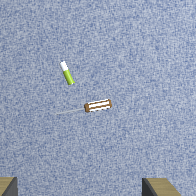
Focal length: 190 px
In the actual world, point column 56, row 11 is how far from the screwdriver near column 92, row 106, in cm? 21.5 centimetres.
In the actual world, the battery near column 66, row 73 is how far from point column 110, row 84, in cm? 9.8 centimetres.
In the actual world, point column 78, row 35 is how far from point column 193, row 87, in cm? 27.2 centimetres.
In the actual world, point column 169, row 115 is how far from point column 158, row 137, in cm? 5.5 centimetres.
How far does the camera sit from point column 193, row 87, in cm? 43.2 centimetres.
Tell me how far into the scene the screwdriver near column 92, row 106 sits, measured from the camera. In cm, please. 40.0 centimetres.
